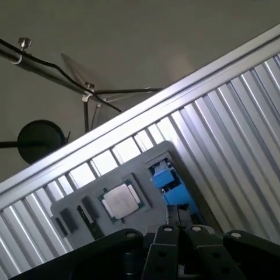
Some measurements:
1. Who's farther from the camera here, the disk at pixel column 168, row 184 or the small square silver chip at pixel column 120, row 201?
The small square silver chip is further away.
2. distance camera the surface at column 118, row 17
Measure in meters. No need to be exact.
The camera is 1.18 meters from the surface at column 118, row 17.
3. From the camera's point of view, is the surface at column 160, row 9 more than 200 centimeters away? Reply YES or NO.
NO
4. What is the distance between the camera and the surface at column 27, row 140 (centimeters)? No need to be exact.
Maybe 116 centimeters.
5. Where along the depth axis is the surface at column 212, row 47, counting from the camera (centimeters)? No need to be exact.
Maybe 113 centimeters.
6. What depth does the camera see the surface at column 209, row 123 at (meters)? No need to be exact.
The surface at column 209, row 123 sits about 0.34 meters away.
